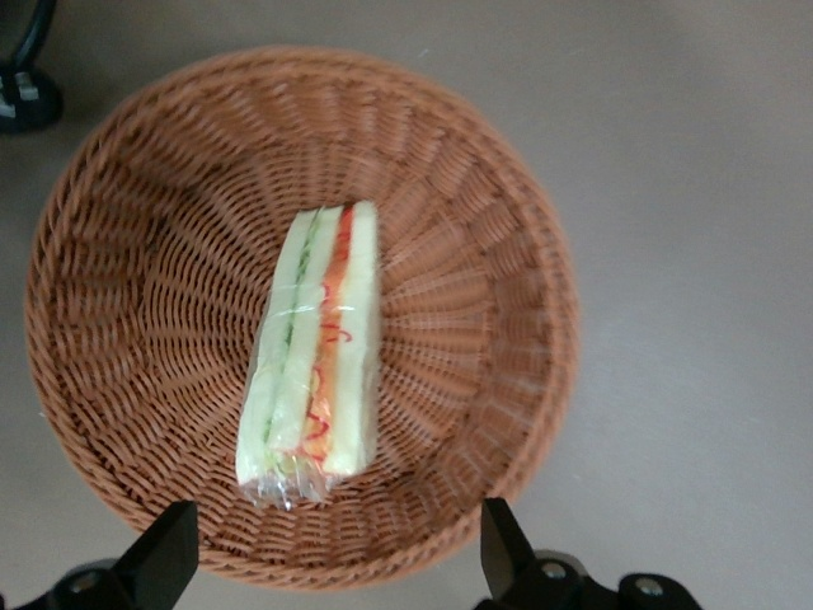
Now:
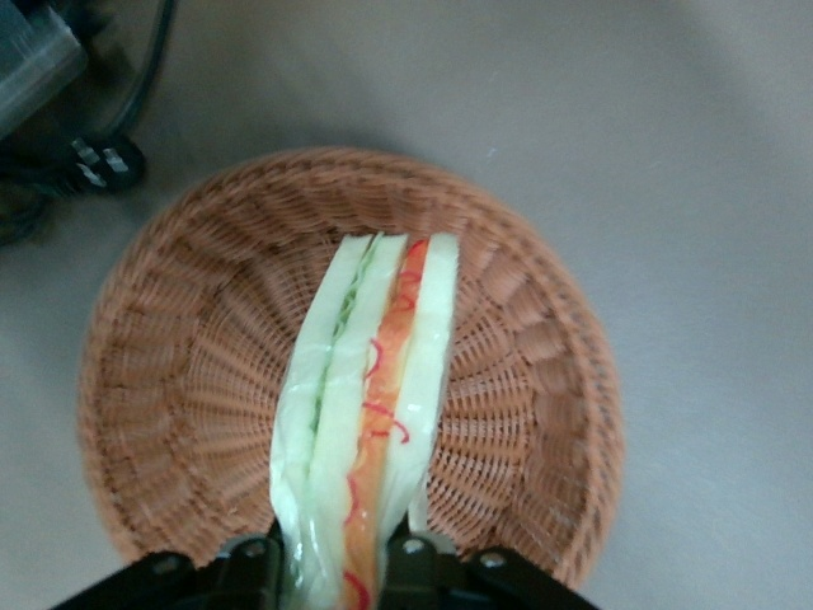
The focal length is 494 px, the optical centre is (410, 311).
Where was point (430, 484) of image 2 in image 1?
[404, 381]
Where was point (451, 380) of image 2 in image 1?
[412, 276]
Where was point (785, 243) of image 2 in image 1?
[693, 115]
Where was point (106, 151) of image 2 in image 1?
[17, 76]
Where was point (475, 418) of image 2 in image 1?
[439, 310]
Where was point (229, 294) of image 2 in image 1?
[177, 222]
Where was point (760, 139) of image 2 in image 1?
[663, 20]
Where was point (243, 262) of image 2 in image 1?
[188, 187]
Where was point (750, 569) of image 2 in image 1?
[692, 412]
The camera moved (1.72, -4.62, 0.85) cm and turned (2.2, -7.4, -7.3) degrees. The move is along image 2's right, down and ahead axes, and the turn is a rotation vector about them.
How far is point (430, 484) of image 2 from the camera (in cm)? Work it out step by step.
In image 1: (404, 381)
Lens distortion: small
Without the rotation = (404, 381) rotated by (-2.2, 7.4, 7.3) degrees = (458, 404)
Disparity in y = 404 − 484 = -80 px
Pixels from centre = 404 − 311 = 93 px
Depth = (focal length × move down − pixels from centre × move ahead) / disparity = (494 × (-4.62) − 93 × 0.85) / (-80) = (-2282.28 − 79.05) / (-80) = -2361.33 / (-80) = 29.5 cm
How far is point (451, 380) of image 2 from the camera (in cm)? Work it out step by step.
In image 1: (412, 276)
Lens distortion: small
Without the rotation = (412, 276) rotated by (-2.2, 7.4, 7.3) degrees = (479, 299)
Disparity in y = 299 − 380 = -81 px
Pixels from centre = 299 − 311 = -12 px
Depth = (focal length × move down − pixels from centre × move ahead) / disparity = (494 × (-4.62) − (-12) × 0.85) / (-81) = (-2282.28 − (-10.2)) / (-81) = -2272.08 / (-81) = 28.1 cm
